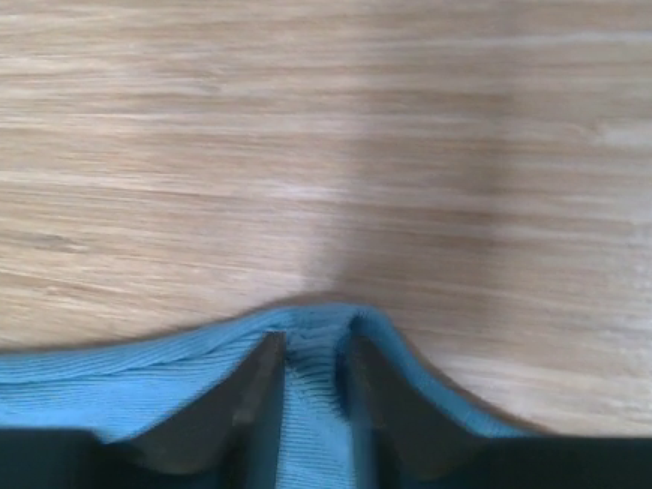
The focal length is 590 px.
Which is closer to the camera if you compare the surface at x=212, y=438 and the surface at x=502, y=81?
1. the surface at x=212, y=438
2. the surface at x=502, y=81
1.
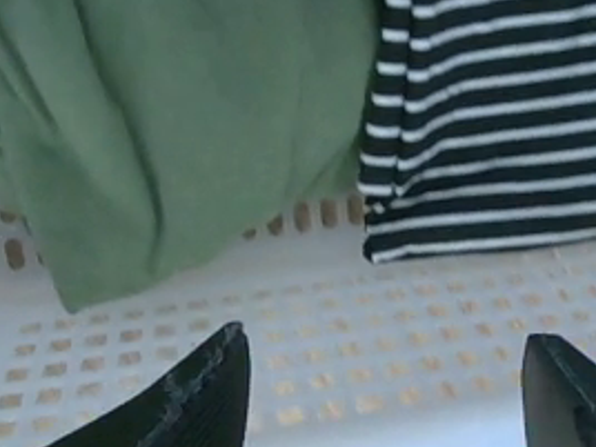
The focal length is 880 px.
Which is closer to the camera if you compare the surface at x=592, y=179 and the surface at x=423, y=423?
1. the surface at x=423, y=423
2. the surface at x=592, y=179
1.
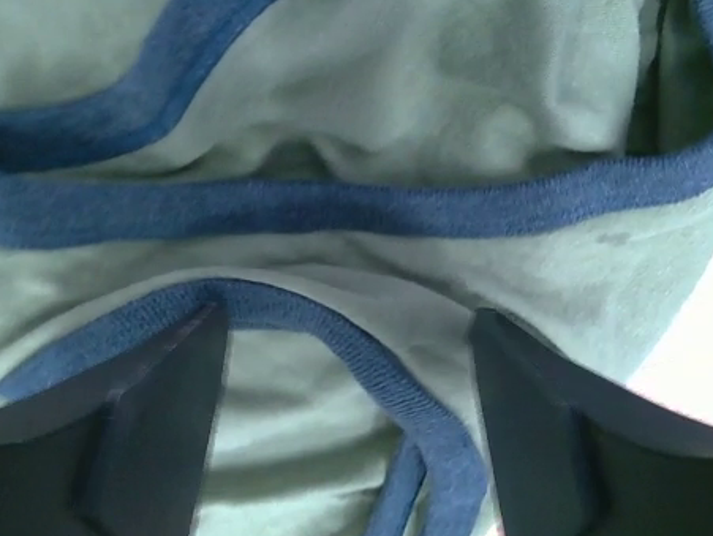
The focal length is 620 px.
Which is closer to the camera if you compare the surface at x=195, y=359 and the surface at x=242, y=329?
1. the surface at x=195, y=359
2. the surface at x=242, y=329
1.
